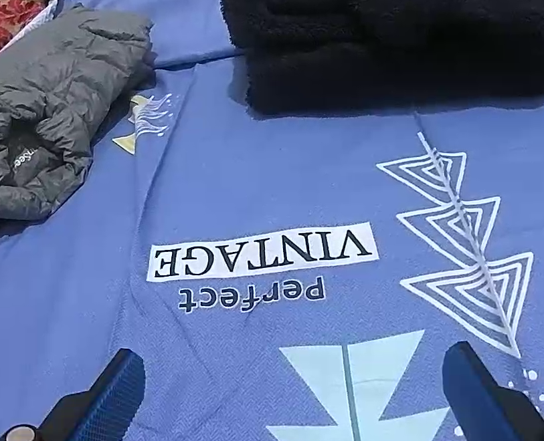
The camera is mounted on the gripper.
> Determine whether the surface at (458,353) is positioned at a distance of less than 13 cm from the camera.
yes
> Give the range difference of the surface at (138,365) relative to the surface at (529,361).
-9.0 cm
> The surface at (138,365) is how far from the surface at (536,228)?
27.8 cm
